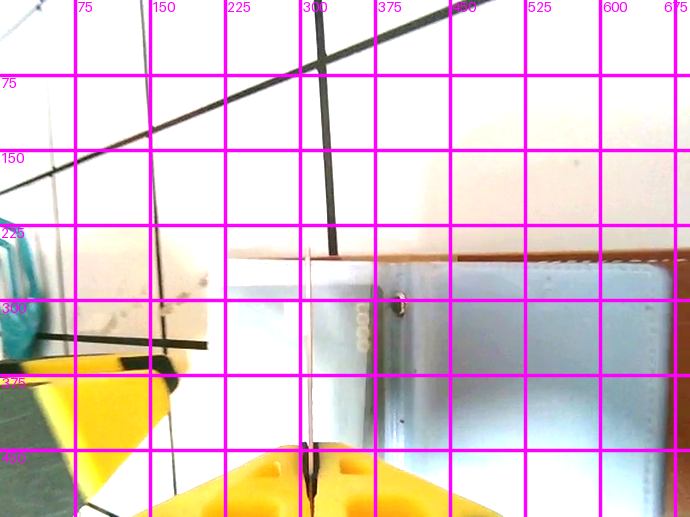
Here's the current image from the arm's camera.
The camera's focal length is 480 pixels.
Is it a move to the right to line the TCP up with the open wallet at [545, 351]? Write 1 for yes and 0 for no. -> 1
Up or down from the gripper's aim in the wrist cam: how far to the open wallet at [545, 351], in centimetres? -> 0.8cm up
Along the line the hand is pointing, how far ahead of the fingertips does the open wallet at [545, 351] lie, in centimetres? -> Approx. 3.1cm
